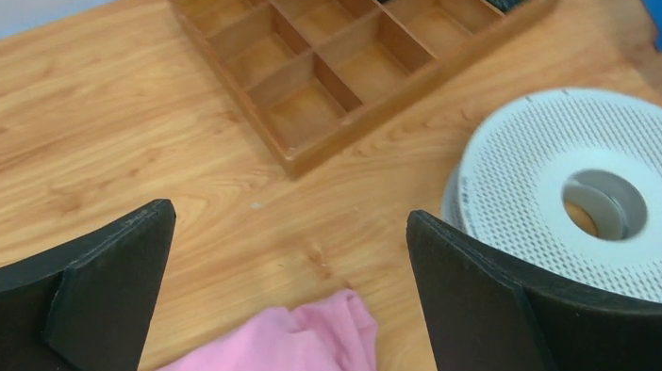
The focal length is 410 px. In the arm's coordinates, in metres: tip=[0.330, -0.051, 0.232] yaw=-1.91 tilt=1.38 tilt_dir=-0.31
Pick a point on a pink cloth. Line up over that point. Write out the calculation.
Pink cloth: at (305, 346)
Where the gripper would land: (326, 307)
Offset right in the image ≈ -0.015 m
Offset up in the image ≈ -0.030 m
Image right, in the arm's axes = (cos(yaw), sin(yaw)) = (cos(-1.91), sin(-1.91)) = (-0.333, -0.943)
Image up, in the arm's axes = (-sin(yaw), cos(yaw)) = (0.943, -0.333)
Move = offset right × image right + offset up × image up = -0.015 × (-0.333, -0.943) + (-0.030) × (0.943, -0.333) = (-0.023, 0.024) m
New position = tip + move = (0.330, -0.051) + (-0.023, 0.024) = (0.307, -0.027) m
Distance to move = √((-0.023)² + 0.024²) = 0.033 m
Lined up before the move (within 0.02 m)? 0.033 ≥ 0.02, so no
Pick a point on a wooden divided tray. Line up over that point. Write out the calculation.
Wooden divided tray: at (323, 57)
Where the gripper would land: (326, 307)
Offset right in the image ≈ 0.004 m
Offset up in the image ≈ 0.232 m
Image right, in the arm's axes = (cos(yaw), sin(yaw)) = (cos(-1.91), sin(-1.91)) = (-0.333, -0.943)
Image up, in the arm's axes = (-sin(yaw), cos(yaw)) = (0.943, -0.333)
Move = offset right × image right + offset up × image up = 0.004 × (-0.333, -0.943) + 0.232 × (0.943, -0.333) = (0.217, -0.081) m
New position = tip + move = (0.330, -0.051) + (0.217, -0.081) = (0.547, -0.132) m
Distance to move = √(0.217² + (-0.081)²) = 0.232 m
Lined up before the move (within 0.02 m)? 0.232 ≥ 0.02, so no
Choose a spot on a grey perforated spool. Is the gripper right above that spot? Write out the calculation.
Grey perforated spool: at (579, 145)
Where the gripper would land: (326, 307)
Offset right in the image ≈ 0.198 m
Offset up in the image ≈ 0.109 m
Image right, in the arm's axes = (cos(yaw), sin(yaw)) = (cos(-1.91), sin(-1.91)) = (-0.333, -0.943)
Image up, in the arm's axes = (-sin(yaw), cos(yaw)) = (0.943, -0.333)
Move = offset right × image right + offset up × image up = 0.198 × (-0.333, -0.943) + 0.109 × (0.943, -0.333) = (0.037, -0.223) m
New position = tip + move = (0.330, -0.051) + (0.037, -0.223) = (0.367, -0.274) m
Distance to move = √(0.037² + (-0.223)²) = 0.226 m
Lined up (within 0.02 m)? 0.226 ≥ 0.02, so no
